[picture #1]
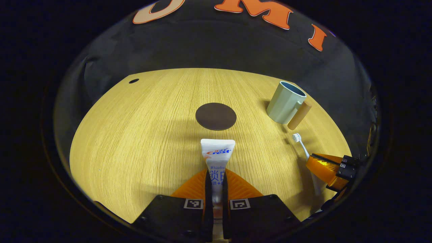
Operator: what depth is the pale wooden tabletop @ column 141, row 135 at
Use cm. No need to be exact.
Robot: About 19 cm.
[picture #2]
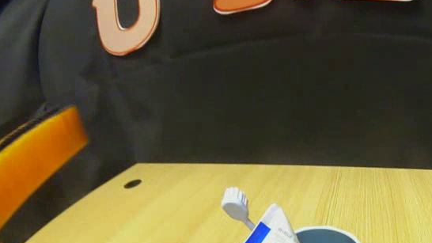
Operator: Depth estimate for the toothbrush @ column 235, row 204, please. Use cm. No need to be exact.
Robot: About 14 cm.
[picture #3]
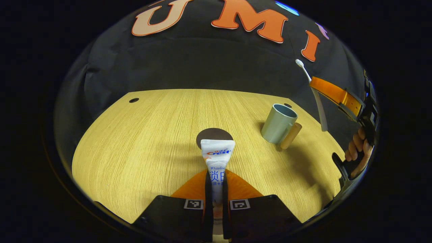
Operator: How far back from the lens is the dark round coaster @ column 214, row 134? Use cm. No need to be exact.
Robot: About 32 cm.
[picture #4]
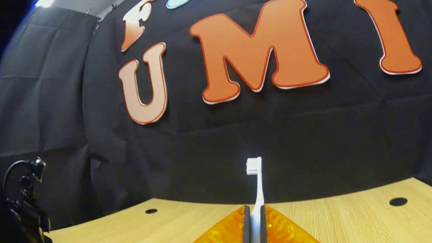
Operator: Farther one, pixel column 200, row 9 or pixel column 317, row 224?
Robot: Pixel column 200, row 9.
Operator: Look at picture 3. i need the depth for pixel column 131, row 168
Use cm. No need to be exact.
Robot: About 18 cm.
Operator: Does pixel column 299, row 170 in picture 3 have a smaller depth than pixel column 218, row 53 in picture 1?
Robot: Yes.
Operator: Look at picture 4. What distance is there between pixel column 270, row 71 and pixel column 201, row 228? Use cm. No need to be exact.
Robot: About 55 cm.
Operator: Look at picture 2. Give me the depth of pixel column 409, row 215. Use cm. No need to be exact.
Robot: About 28 cm.
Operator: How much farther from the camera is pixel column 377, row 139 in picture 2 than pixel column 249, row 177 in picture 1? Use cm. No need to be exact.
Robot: 28 cm.
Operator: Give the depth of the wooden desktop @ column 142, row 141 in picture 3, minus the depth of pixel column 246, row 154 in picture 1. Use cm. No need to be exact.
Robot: 7 cm.
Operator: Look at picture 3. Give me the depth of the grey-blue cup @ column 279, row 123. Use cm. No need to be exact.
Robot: About 26 cm.
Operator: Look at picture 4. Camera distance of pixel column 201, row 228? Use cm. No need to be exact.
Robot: About 46 cm.
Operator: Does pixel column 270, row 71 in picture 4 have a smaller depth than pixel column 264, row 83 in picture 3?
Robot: Yes.
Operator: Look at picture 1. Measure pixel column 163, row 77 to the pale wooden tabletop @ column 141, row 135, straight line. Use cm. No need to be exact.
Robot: About 32 cm.
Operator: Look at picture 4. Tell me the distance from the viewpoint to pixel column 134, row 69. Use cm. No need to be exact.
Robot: About 66 cm.
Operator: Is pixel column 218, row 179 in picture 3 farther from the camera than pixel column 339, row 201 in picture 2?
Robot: No.
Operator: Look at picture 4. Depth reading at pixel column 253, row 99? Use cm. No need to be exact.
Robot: About 49 cm.
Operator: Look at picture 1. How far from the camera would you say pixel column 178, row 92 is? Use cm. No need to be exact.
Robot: About 31 cm.
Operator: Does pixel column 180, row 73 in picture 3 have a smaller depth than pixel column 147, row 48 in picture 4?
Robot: Yes.
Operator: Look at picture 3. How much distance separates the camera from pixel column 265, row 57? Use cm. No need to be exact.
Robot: About 44 cm.
